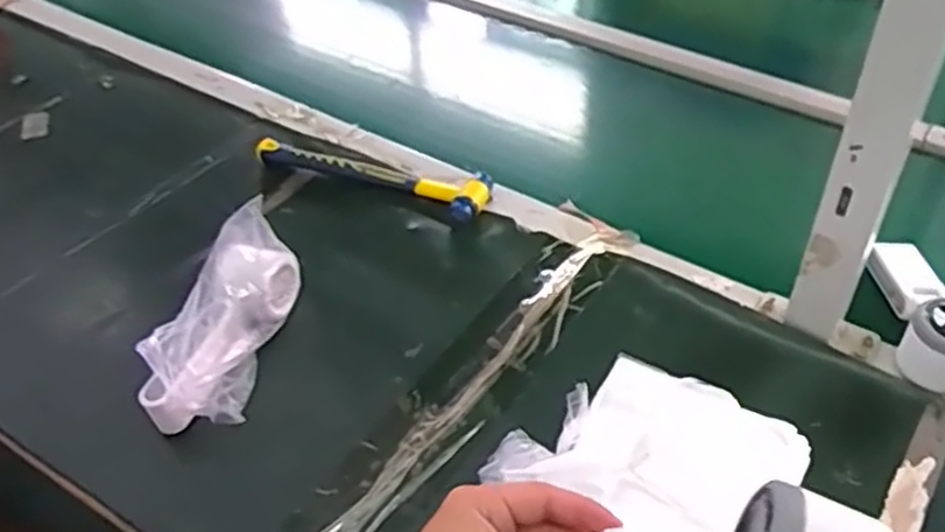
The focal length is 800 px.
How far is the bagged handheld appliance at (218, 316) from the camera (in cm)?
61.1
